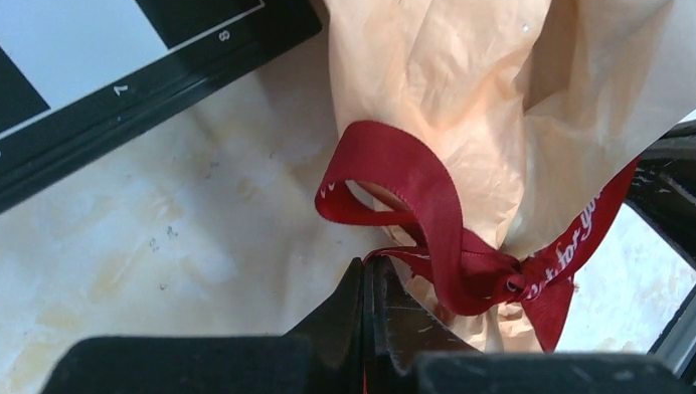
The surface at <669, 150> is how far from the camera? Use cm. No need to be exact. It's roughly 15 centimetres from the lens.
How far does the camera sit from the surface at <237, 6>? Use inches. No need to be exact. Maybe 6 inches.
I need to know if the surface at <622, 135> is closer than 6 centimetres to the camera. no
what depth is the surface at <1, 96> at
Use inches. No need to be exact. Approximately 5 inches.
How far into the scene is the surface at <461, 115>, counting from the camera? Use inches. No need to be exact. That's 5 inches.
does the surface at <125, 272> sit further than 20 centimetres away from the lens no
